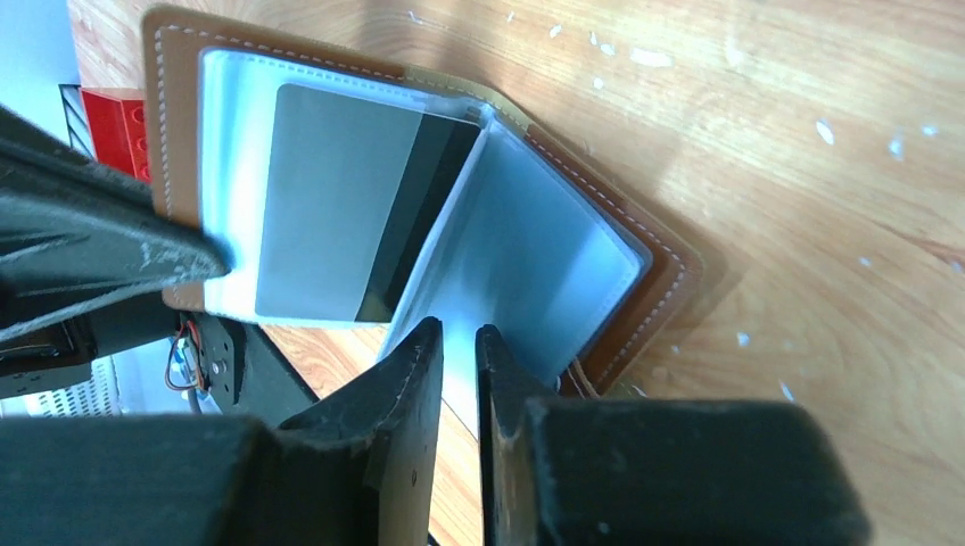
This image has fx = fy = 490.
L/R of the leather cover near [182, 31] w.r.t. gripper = Left.
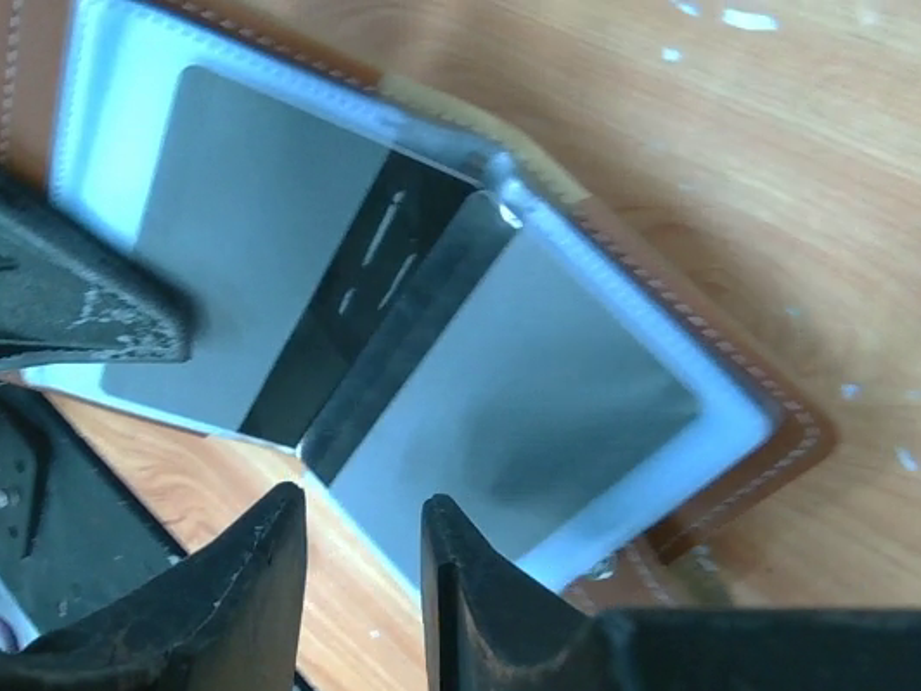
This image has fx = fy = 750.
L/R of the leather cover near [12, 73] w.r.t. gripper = Left.
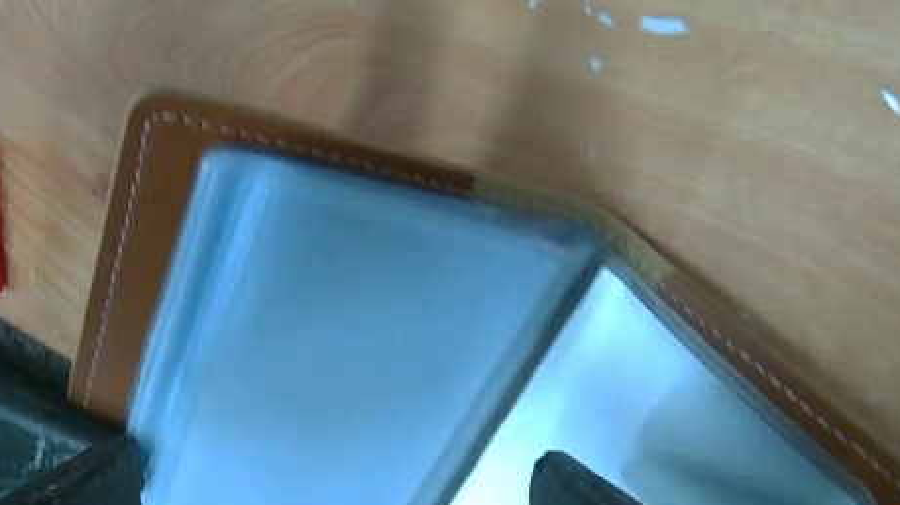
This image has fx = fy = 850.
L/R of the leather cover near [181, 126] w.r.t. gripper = Left.
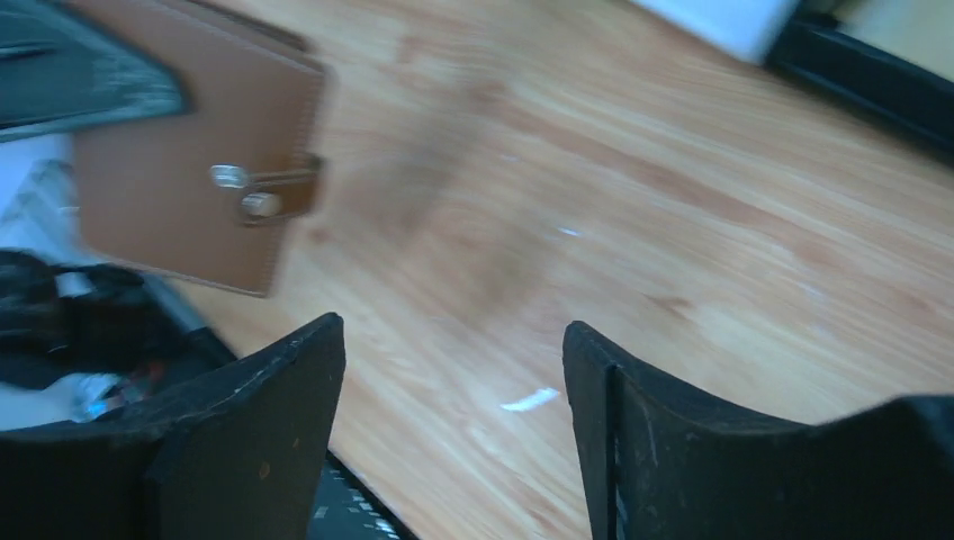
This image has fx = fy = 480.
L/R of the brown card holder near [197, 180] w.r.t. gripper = Left.
